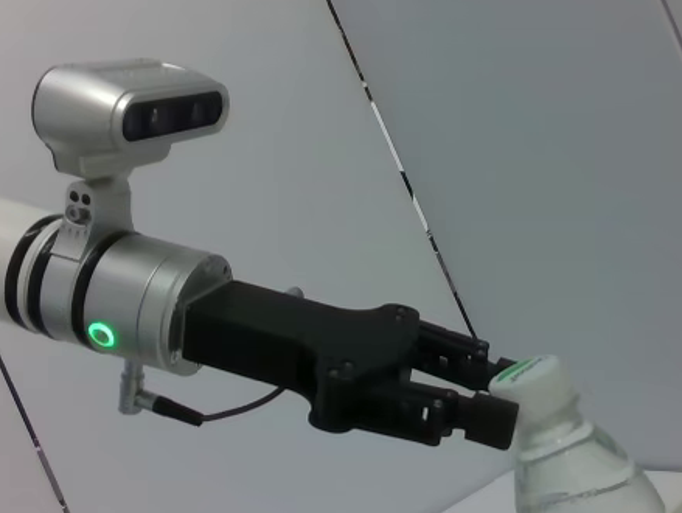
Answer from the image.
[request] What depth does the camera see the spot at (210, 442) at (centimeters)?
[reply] approximately 84.1 cm
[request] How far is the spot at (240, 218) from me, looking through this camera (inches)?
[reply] approximately 34.4 in
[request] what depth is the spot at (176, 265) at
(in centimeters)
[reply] approximately 41.5 cm
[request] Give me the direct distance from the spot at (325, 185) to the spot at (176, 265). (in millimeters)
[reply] approximately 501 mm
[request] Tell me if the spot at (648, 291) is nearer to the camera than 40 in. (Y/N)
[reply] Y
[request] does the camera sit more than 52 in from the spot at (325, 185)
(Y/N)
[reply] N
